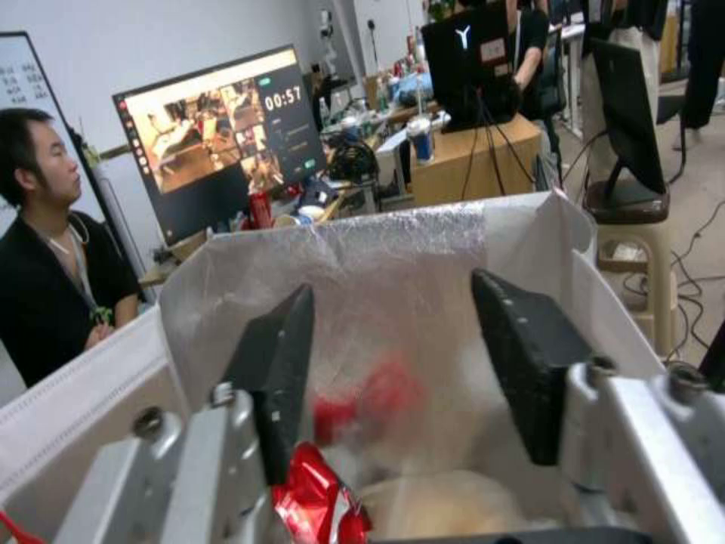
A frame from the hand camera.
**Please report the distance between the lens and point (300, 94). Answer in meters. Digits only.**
1.387

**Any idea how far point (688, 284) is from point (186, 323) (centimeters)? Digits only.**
218.0

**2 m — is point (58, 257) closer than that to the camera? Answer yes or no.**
yes

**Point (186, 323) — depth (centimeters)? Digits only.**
31.3

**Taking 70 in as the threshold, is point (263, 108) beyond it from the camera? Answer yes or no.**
no

